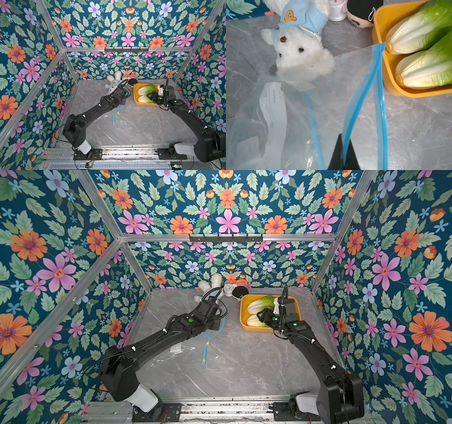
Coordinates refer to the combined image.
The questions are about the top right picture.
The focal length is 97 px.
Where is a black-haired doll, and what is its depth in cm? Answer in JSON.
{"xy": [362, 8], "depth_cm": 26.6}
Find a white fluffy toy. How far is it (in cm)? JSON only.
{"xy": [301, 55], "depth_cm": 21.4}
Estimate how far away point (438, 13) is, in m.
0.237
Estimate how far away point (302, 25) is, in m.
0.229
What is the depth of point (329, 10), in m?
0.208
